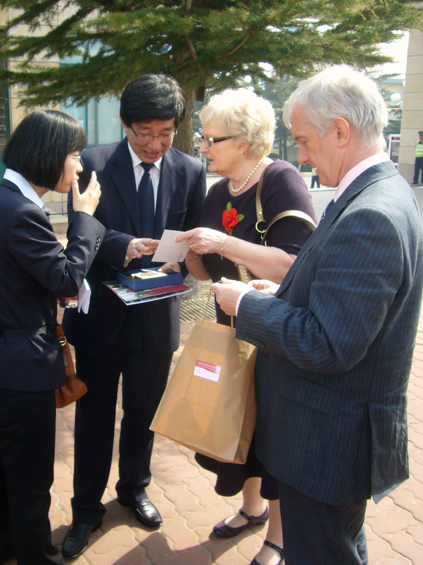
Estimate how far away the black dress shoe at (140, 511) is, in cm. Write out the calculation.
Opposite edges: (119, 497), (151, 527)
Actual size across the line of sight ≈ 18.4 cm
Size in pixels = √((151 - 119)² + (527 - 497)²) = 44 px
Focal length ≈ 610 px
Distance from the camera = focal length × actual size / size in pixels = 610 × 18.4 / 44 = 255.1 cm
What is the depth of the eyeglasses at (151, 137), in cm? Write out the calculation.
Opposite edges: (130, 129), (175, 135)
Actual size across the line of sight ≈ 15.1 cm
Size in pixels = √((175 - 130)² + (135 - 129)²) = 45 px
Distance from the camera = focal length × actual size / size in pixels = 610 × 15.1 / 45 = 204.7 cm
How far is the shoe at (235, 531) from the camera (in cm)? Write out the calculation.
Opposite edges: (213, 532), (268, 509)
Actual size across the line of sight ≈ 24.0 cm
Size in pixels = √((268 - 213)² + (532 - 509)²) = 60 px
Distance from the camera = focal length × actual size / size in pixels = 610 × 24.0 / 60 = 244.0 cm
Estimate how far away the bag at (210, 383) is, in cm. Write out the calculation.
Opposite edges: (233, 327), (184, 446)
Actual size across the line of sight ≈ 32.5 cm
Size in pixels = √((233 - 184)² + (446 - 327)²) = 129 px
Distance from the camera = focal length × actual size / size in pixels = 610 × 32.5 / 129 = 153.7 cm
